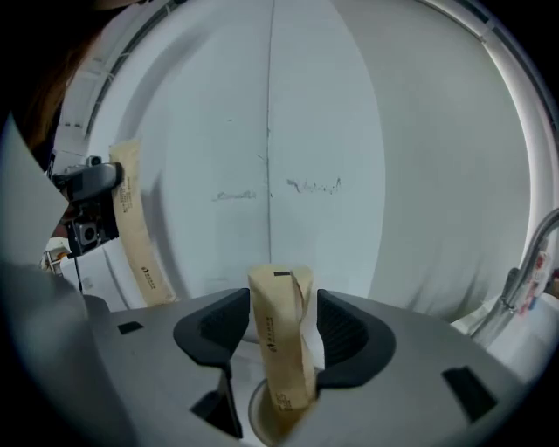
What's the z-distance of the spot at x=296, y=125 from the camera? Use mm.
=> 102 millimetres
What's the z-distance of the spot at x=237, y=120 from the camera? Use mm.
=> 112 millimetres
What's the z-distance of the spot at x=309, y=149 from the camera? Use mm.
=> 109 millimetres
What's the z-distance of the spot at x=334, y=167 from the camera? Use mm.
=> 109 millimetres
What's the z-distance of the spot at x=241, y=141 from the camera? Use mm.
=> 116 millimetres
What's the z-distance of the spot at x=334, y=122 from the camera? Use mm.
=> 97 millimetres
